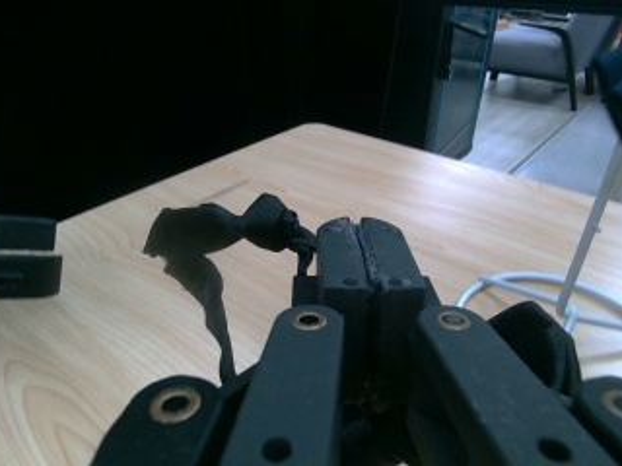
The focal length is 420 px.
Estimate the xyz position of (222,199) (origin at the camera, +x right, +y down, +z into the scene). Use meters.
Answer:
(-0.090, -0.035, 0.437)

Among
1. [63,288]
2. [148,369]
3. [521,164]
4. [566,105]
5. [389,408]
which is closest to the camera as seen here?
[389,408]

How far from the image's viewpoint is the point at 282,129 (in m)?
1.54

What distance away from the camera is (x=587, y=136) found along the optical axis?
235.6 cm

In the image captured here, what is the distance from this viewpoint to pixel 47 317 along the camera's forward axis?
0.978 feet

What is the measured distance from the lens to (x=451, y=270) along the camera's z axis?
0.33m

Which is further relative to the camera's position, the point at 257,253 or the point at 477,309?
the point at 257,253

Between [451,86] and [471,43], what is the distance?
176mm

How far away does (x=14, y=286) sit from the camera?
0.721ft

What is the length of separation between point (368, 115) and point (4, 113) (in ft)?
3.18

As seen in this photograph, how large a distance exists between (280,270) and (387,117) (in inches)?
45.10

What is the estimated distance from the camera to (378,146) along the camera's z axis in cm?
55.2

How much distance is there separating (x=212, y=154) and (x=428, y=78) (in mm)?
729

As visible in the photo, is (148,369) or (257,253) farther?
(257,253)

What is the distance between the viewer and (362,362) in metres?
0.08

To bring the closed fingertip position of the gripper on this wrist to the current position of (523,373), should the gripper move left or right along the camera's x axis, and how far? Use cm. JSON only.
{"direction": "right", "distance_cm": 1.8}

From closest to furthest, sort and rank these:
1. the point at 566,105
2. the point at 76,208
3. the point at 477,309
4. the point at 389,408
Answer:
the point at 389,408, the point at 477,309, the point at 76,208, the point at 566,105

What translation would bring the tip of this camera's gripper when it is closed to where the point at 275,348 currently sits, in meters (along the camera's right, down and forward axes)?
(-0.017, 0.011, -0.048)

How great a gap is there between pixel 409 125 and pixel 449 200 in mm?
1060

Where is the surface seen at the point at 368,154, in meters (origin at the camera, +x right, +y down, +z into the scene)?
(0.072, -0.099, 0.528)

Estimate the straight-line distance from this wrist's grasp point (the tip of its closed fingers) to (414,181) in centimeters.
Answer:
37.2

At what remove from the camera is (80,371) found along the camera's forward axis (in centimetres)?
25.7

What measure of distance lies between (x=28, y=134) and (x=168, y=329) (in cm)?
85.7

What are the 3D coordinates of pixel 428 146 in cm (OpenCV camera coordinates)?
(42.9, -31.5, 152.7)

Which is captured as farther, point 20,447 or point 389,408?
point 20,447

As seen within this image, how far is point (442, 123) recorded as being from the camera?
5.178ft

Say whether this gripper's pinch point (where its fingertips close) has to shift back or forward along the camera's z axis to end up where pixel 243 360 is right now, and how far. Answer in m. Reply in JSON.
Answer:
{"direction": "forward", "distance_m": 0.150}
